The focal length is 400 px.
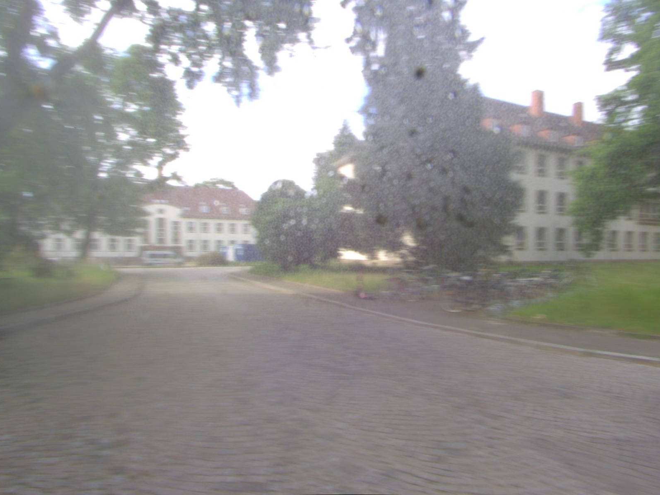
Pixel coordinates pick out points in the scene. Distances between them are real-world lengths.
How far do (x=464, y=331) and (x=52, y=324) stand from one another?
9.59 m

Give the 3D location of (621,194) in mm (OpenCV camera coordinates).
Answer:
(17654, -3072, 23774)

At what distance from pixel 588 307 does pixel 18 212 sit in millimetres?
40084

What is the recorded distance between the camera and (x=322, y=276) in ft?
70.6

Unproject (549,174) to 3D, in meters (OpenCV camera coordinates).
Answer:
(21.89, -6.97, 39.50)

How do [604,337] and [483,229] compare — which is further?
[483,229]

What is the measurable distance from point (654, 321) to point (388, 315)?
5.79 metres

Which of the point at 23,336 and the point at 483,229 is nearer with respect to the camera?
the point at 23,336

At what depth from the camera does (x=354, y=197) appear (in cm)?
2227

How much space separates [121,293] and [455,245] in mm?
14617

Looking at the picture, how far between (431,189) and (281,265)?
14919 millimetres

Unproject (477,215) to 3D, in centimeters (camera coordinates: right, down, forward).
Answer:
(818, -173, 2206)

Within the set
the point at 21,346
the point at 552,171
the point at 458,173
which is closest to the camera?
the point at 21,346

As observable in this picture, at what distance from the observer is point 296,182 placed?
1190 inches

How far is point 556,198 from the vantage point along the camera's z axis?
131 feet

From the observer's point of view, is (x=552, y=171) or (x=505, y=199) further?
(x=552, y=171)

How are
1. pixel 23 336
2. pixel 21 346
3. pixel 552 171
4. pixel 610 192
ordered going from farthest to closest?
1. pixel 552 171
2. pixel 610 192
3. pixel 23 336
4. pixel 21 346

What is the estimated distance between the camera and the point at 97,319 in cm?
1034

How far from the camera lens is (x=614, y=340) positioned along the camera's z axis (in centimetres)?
731

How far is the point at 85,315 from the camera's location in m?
11.3

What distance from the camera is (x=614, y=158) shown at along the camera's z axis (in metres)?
25.2

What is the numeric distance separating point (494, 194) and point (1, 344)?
69.7ft

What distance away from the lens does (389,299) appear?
1423 centimetres
